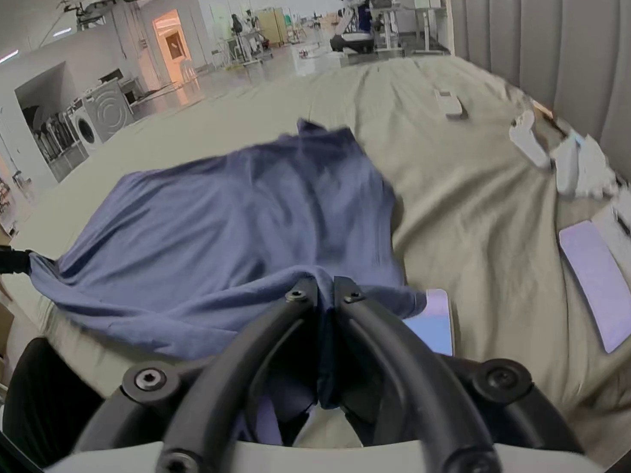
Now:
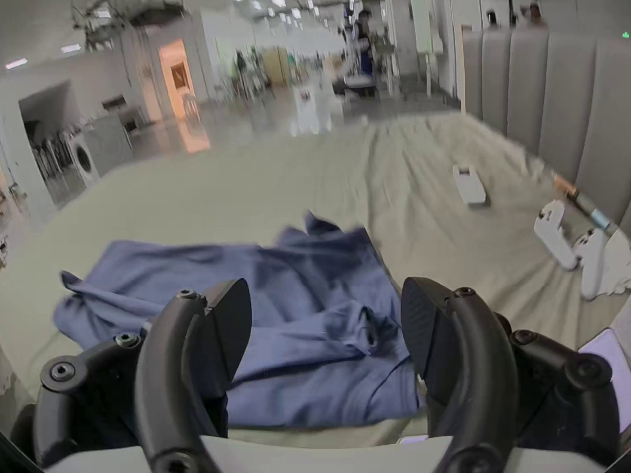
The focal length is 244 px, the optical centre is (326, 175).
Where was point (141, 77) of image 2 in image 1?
[136, 49]
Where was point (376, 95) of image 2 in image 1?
[374, 50]
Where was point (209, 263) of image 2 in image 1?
[214, 169]
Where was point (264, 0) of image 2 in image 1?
out of view
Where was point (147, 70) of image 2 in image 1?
[142, 41]
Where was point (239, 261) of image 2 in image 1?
[239, 160]
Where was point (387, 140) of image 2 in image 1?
[376, 75]
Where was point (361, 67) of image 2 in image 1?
[358, 24]
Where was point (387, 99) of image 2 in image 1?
[384, 52]
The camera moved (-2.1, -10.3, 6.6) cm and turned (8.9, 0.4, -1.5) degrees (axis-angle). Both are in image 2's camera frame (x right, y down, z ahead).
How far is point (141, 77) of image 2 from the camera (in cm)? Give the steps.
Match in image 1: (136, 49)
Lens distortion: too large to triangulate
Depth ≈ 566.6 cm
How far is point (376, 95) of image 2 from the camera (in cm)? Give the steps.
Match in image 1: (374, 50)
Lens distortion: too large to triangulate
Depth ≈ 384.8 cm
